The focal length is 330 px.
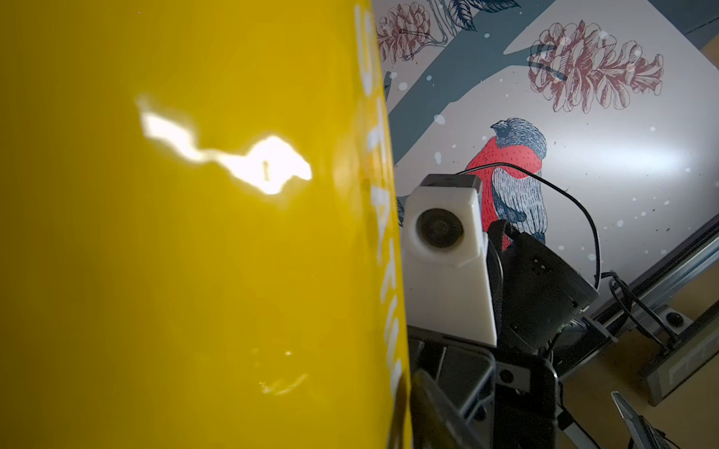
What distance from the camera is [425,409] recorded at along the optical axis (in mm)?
83

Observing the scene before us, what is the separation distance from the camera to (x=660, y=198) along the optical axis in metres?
0.727

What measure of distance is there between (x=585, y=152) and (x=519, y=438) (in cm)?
70.6

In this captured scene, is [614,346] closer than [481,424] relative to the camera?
No

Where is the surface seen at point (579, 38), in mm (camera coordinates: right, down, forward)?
(425, -344, 680)

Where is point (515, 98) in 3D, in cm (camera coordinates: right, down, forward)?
(31.5, -24.6, 70.6)

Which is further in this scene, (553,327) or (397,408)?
(553,327)

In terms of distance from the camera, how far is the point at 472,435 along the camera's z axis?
76mm

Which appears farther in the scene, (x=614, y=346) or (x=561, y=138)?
(x=614, y=346)

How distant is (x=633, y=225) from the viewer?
73.9 centimetres

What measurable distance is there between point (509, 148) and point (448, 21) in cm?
28.2

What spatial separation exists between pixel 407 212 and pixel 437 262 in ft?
0.089

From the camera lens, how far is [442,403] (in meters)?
0.085

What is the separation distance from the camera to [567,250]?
0.754m

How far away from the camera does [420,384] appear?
0.091 metres

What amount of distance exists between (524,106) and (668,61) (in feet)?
0.823

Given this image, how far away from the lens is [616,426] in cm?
78.2

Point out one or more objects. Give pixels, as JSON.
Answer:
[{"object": "yellow wrapper", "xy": [104, 217]}]
